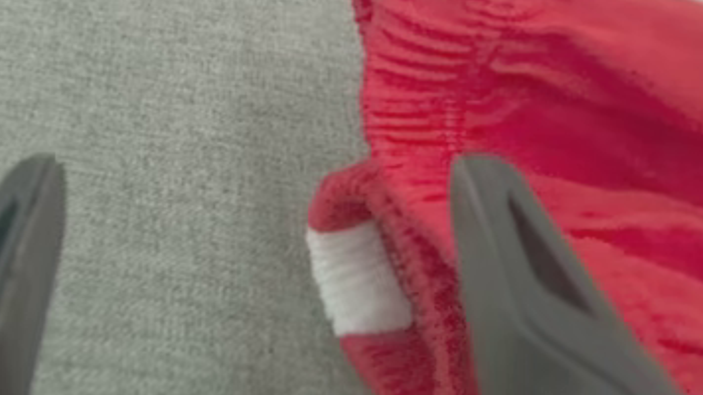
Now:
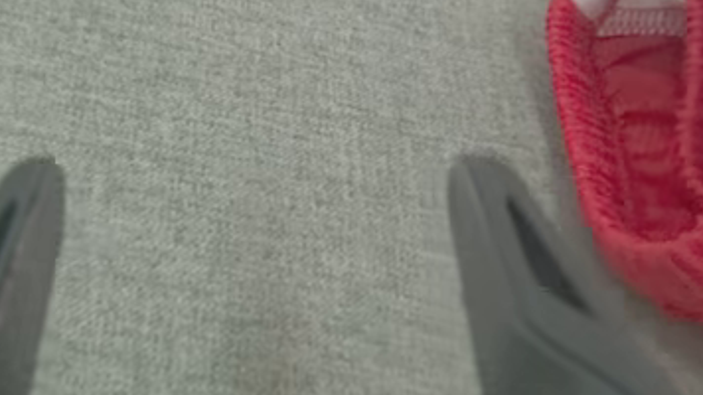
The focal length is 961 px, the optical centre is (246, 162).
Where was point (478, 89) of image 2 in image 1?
hidden
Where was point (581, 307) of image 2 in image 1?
on the gripper
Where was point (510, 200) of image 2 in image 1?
on the gripper
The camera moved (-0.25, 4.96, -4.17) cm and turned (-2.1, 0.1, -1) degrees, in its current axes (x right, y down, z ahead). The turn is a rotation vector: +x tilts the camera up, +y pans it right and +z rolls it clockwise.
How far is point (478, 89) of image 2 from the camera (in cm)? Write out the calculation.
In image 1: hidden, so can't triangulate
Depth ≈ 20.6 cm
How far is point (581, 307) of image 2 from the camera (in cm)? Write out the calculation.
In image 1: it moves with the camera, so can't triangulate
Depth ≈ 8.6 cm
